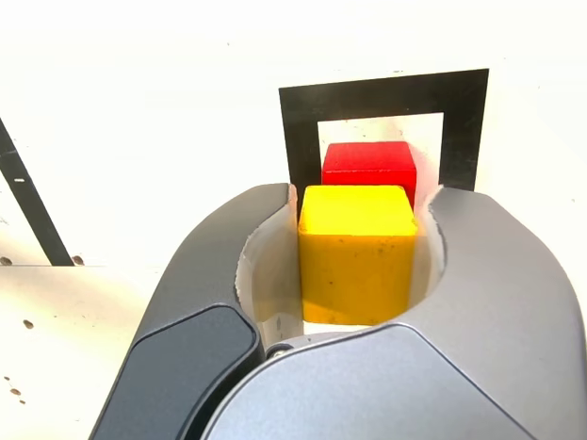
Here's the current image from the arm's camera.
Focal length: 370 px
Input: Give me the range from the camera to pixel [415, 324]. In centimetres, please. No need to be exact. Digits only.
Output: 6
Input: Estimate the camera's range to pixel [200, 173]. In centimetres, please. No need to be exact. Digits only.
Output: 21
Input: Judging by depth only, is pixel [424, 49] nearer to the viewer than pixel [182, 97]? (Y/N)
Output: Y
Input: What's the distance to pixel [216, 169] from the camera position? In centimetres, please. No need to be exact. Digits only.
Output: 21
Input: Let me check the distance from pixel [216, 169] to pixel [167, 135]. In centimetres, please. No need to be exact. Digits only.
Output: 3
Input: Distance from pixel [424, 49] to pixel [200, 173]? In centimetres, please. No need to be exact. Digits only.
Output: 13
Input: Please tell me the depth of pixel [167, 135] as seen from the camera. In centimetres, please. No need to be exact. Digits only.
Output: 20
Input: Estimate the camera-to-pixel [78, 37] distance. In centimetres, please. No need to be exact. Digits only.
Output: 19
